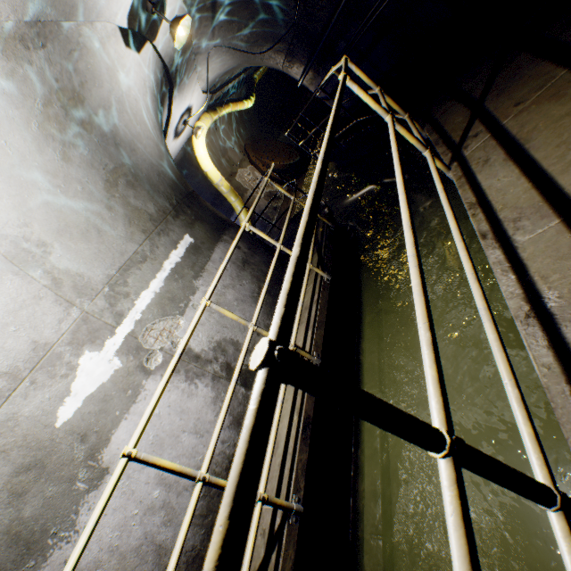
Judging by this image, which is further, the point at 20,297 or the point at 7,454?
the point at 20,297

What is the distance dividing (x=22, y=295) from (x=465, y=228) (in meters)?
4.85

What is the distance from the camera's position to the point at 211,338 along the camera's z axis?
13.1 feet

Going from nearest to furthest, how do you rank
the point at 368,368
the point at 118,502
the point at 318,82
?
the point at 118,502, the point at 368,368, the point at 318,82

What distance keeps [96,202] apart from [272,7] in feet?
18.0

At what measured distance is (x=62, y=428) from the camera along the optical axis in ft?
8.75

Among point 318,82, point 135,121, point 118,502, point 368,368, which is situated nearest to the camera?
point 118,502

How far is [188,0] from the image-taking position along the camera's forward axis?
193 inches

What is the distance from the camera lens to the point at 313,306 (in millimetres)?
3576

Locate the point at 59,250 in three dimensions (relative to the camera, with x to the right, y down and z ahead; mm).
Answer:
(-2502, -390, 3158)

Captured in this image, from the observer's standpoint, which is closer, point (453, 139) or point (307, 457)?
point (307, 457)

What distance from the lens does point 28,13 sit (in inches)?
98.7

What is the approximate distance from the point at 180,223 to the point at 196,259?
0.70m

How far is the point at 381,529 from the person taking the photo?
7.70 feet

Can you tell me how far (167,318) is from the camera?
376cm

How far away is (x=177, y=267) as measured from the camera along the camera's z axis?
423 cm

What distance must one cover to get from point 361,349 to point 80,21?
4833 mm

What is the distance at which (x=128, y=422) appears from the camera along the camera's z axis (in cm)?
298

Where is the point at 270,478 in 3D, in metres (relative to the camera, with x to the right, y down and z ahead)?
(-0.13, 1.69, 2.49)

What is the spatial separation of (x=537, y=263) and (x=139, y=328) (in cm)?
375

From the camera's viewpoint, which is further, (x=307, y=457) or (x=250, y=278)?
(x=250, y=278)

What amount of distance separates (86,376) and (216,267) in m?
2.33

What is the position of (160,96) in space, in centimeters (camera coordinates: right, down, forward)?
(-245, -369, 559)
